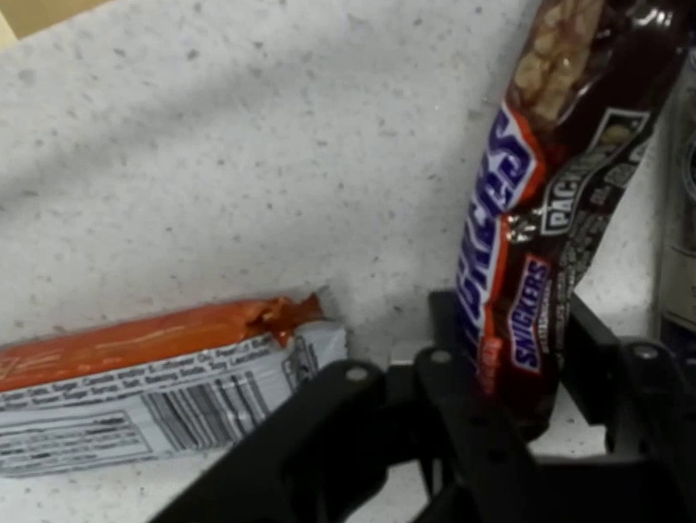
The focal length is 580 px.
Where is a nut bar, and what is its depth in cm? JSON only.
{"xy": [597, 69], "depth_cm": 10.6}
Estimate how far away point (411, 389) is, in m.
0.124
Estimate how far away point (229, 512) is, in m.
0.083
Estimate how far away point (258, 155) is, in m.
0.153
